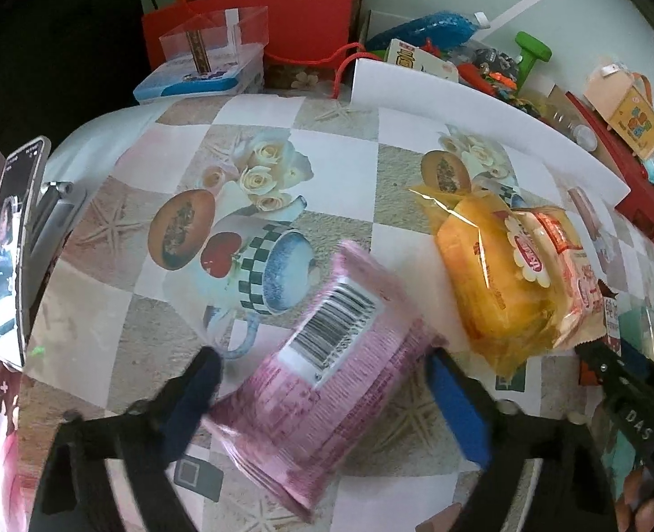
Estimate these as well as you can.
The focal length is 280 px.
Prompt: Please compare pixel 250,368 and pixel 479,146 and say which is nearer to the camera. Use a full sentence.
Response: Pixel 250,368 and pixel 479,146 differ in depth, and the closer of them is pixel 250,368.

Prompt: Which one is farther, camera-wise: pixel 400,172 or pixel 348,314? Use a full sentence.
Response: Between pixel 400,172 and pixel 348,314, the greater distance from the camera belongs to pixel 400,172.

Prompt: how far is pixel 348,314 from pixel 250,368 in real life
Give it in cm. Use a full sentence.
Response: The straight-line distance between pixel 250,368 and pixel 348,314 is 5.6 centimetres.

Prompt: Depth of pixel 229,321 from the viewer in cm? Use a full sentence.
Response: Along the camera's viewing axis, pixel 229,321 is 12.5 centimetres out.

